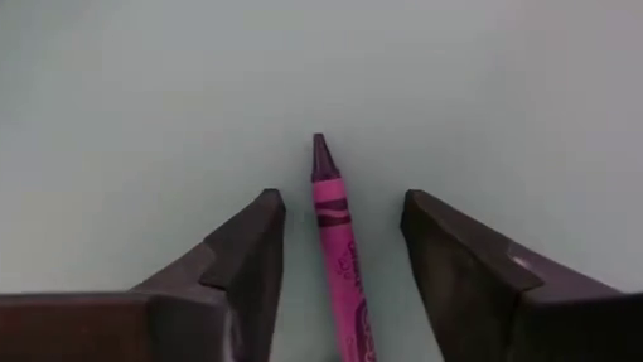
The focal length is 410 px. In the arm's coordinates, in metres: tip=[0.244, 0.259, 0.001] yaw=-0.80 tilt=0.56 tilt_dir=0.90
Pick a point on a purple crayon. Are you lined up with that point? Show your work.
Purple crayon: at (335, 250)
Going straight down, the gripper lands at: (345, 210)
Error right in the picture ≈ -0.002 m
Error up in the picture ≈ -0.011 m
Picture right, in the arm's axes = (cos(yaw), sin(yaw)) = (cos(-0.80), sin(-0.80)) = (0.697, -0.717)
Picture up, in the arm's axes = (-sin(yaw), cos(yaw)) = (0.717, 0.697)
Move = error right × picture right + error up × picture up = -0.002 × (0.697, -0.717) + (-0.011) × (0.717, 0.697) = (-0.009, -0.006) m
New position = tip + move = (0.244, 0.259) + (-0.009, -0.006) = (0.235, 0.253) m
Distance to move = √((-0.009)² + (-0.006)²) = 0.011 m
Lined up (within 0.02 m)? 0.011 < 0.02, so yes
